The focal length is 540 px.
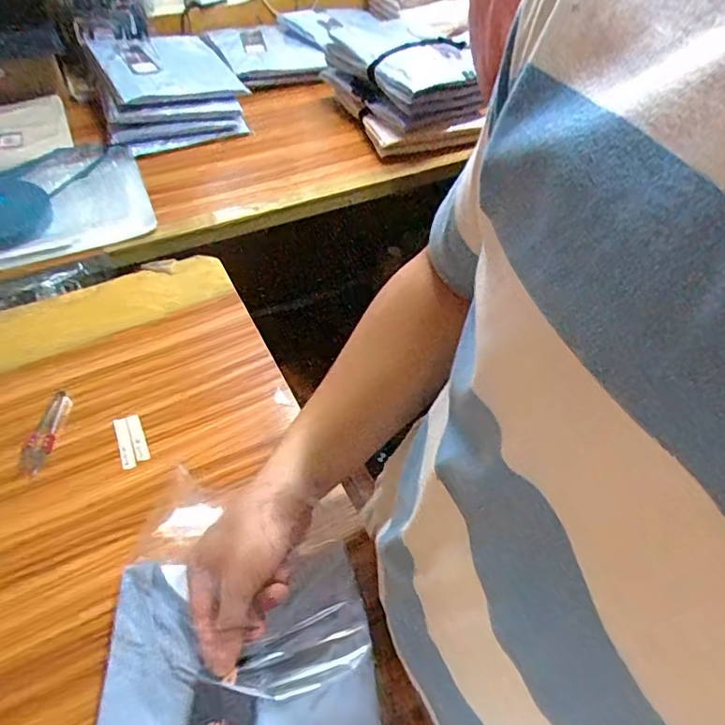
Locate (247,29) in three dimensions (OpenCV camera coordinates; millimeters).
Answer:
(-255, -740, 1200)

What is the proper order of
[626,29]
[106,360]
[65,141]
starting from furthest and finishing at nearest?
1. [65,141]
2. [106,360]
3. [626,29]

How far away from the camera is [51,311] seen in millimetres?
679

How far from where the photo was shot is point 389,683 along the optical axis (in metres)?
0.452

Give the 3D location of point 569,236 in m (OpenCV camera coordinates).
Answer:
(0.078, -0.048, 0.204)

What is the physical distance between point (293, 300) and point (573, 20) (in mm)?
808

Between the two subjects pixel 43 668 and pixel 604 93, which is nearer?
pixel 604 93

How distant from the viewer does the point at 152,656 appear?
1.359 ft

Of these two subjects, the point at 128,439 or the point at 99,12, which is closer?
the point at 128,439

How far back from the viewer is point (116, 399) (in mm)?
606

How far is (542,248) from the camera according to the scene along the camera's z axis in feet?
0.707

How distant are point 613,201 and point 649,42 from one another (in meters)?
0.056

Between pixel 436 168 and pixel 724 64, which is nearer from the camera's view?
pixel 724 64

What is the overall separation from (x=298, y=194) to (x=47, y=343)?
17.33 inches

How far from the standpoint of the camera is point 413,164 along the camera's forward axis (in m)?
0.945

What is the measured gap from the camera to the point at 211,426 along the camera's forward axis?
592mm

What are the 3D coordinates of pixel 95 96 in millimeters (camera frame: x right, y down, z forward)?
(-503, -499, 1015)

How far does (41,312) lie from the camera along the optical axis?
2.218 feet

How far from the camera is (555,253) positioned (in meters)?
0.208

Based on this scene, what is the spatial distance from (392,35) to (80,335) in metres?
0.759

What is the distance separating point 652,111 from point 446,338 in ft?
0.871

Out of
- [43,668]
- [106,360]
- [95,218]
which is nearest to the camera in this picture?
[43,668]

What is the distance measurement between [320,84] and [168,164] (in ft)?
1.240
